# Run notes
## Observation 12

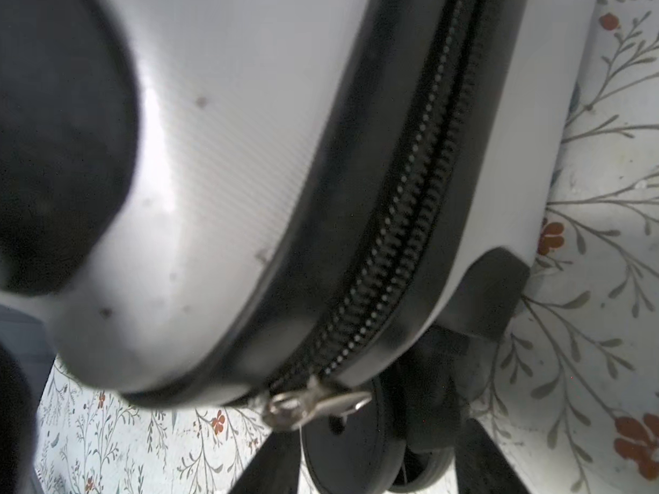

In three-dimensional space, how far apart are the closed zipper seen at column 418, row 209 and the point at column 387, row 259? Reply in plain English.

The straight-line distance between the closed zipper seen at column 418, row 209 and the point at column 387, row 259 is 1.0 cm.

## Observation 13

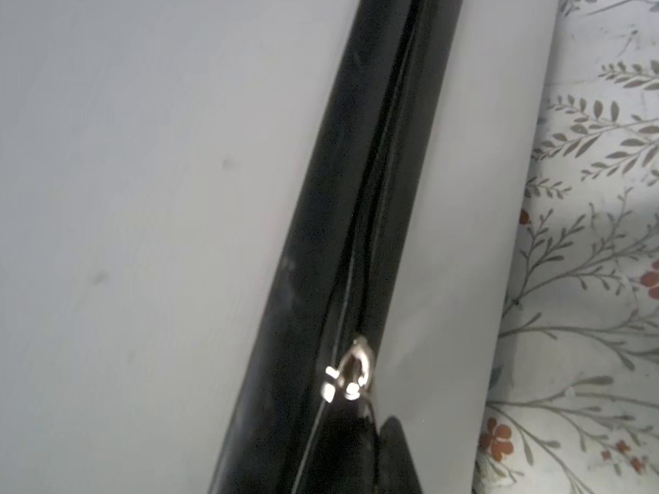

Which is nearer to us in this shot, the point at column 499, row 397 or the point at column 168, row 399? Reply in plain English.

From the camera's viewpoint, the closer of the point at column 499, row 397 and the point at column 168, row 399 is the point at column 168, row 399.

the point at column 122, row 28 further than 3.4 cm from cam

yes

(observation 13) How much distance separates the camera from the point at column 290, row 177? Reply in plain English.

In camera coordinates, the point at column 290, row 177 has a depth of 7.8 cm.

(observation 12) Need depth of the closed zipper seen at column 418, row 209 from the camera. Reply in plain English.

From the look of it, the closed zipper seen at column 418, row 209 is 6.4 cm from the camera.

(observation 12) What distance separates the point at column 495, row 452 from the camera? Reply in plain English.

From the lens, the point at column 495, row 452 is about 7.5 cm away.

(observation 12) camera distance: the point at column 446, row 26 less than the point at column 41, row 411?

yes

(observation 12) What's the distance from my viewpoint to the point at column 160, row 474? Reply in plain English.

The distance between the lens and the point at column 160, row 474 is 31.9 cm.

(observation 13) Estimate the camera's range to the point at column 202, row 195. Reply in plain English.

The point at column 202, row 195 is at a depth of 7.1 cm.

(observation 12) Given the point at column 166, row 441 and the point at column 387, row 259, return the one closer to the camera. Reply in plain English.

Between the point at column 166, row 441 and the point at column 387, row 259, the one more in the foreground is the point at column 387, row 259.

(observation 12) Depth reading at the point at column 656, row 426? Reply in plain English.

The distance from the camera to the point at column 656, row 426 comes out to 10.5 cm.

